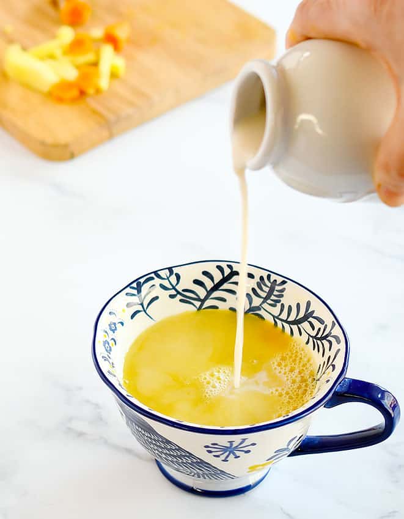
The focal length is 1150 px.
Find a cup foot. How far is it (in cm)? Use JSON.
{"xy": [211, 484], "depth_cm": 52.8}
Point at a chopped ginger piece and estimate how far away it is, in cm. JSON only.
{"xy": [29, 69], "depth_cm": 81.8}
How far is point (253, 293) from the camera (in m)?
0.562
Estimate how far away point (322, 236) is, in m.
0.708
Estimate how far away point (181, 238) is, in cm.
70.2
